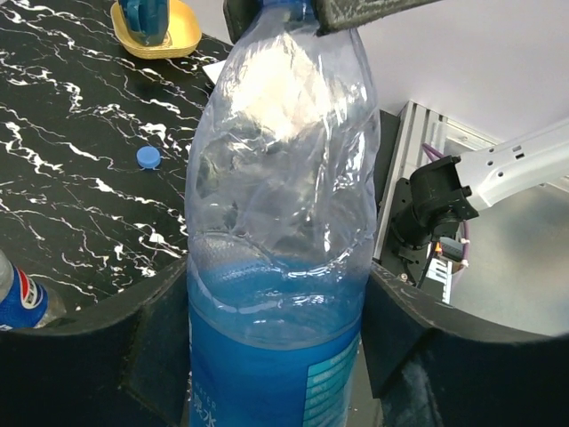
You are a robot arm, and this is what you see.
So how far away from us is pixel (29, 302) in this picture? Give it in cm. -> About 30.5 cm from the camera.
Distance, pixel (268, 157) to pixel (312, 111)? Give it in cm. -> About 1.6 cm apart.
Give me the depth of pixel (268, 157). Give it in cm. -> Maybe 9.0 cm.
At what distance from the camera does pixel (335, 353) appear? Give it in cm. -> I'd estimate 10.0 cm.
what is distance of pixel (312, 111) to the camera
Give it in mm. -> Somewhere near 89 mm.
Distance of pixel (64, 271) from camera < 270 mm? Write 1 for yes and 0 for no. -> 0
